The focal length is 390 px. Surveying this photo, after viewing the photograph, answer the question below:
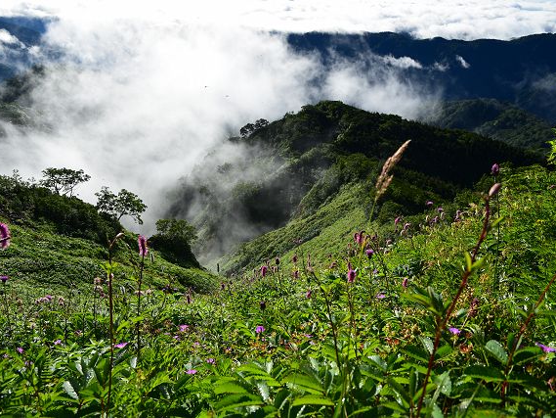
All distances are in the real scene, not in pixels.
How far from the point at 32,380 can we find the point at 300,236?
63321mm

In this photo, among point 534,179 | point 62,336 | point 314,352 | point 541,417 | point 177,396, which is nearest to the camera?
point 541,417

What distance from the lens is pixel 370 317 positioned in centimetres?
386

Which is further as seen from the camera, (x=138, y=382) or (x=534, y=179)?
(x=534, y=179)

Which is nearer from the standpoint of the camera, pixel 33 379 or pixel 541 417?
pixel 541 417

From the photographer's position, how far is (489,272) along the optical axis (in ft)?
13.9

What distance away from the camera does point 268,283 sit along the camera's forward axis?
11.8 meters

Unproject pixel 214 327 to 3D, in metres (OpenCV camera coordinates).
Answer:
(-1.06, 1.98, 6.56)

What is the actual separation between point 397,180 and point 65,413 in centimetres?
5898

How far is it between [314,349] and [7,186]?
55458mm

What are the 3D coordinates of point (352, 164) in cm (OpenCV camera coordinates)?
(1482, -874, 7748)

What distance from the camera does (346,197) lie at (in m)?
67.8

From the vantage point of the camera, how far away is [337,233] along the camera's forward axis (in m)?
52.8

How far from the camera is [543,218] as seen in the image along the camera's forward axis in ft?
15.1

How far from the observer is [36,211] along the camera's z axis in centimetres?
4422

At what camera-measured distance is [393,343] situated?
2.86 meters

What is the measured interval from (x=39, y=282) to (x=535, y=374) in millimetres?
27328

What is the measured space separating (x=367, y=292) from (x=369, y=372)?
3862 millimetres

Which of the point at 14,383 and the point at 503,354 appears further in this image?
the point at 14,383

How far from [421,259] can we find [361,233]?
15.1ft

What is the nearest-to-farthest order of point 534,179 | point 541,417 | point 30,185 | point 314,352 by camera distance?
point 541,417, point 314,352, point 534,179, point 30,185

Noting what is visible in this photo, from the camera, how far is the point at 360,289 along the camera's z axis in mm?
5879

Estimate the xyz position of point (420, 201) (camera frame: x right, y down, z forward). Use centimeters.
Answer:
(1736, -94, 4714)
